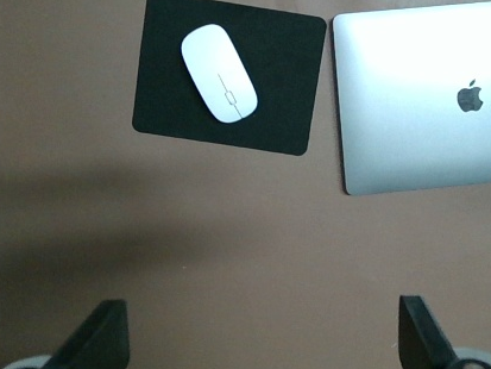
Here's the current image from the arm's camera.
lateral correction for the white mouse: Left: 8.0 centimeters
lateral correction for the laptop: Right: 20.9 centimeters
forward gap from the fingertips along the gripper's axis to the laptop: 37.9 centimeters
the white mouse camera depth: 50.6 centimeters
